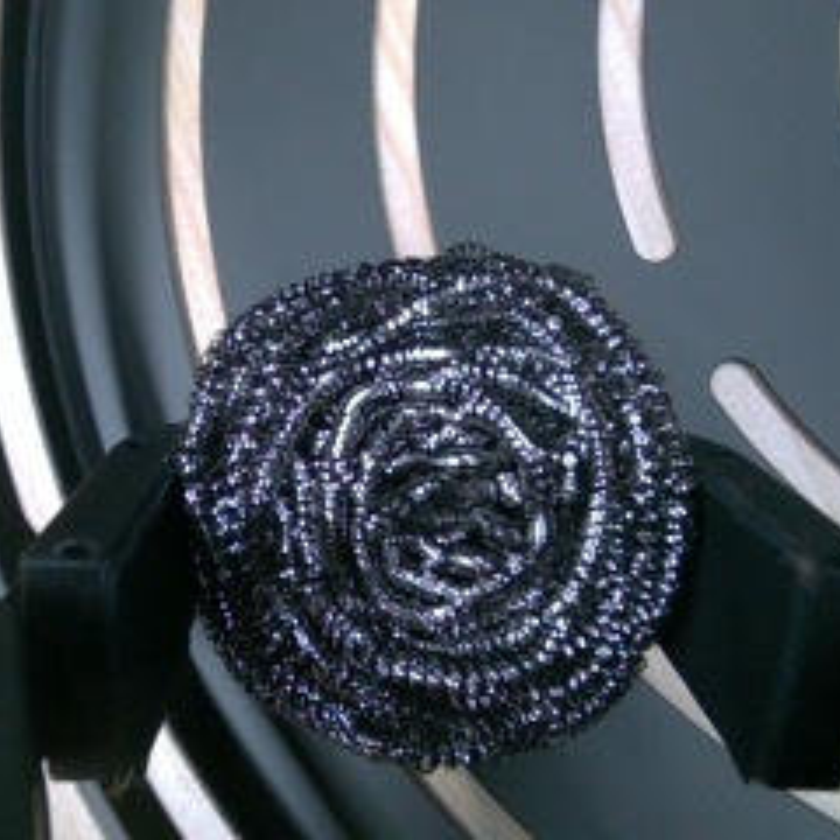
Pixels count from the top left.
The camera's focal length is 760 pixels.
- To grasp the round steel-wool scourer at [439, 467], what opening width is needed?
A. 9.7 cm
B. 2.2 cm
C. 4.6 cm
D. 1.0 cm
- C.
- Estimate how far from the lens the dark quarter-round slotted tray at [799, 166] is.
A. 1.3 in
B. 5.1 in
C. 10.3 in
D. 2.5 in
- B.
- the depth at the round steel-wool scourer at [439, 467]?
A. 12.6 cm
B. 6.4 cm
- B.
